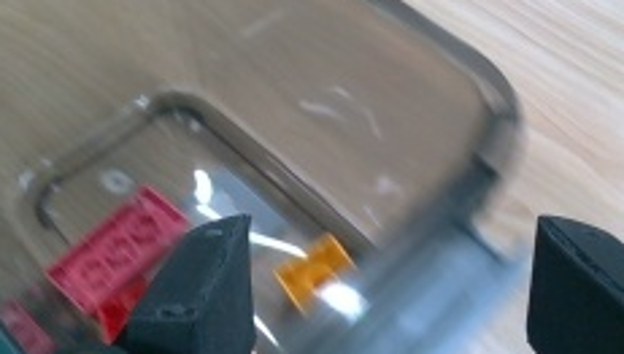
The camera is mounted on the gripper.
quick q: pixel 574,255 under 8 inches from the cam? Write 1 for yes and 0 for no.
1
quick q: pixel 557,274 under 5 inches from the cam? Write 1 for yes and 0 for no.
1
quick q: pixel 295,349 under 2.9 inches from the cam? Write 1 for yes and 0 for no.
0
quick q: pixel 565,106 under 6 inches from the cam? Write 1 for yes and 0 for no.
0
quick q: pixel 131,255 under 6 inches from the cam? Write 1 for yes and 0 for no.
0
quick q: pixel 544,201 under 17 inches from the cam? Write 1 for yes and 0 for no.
1
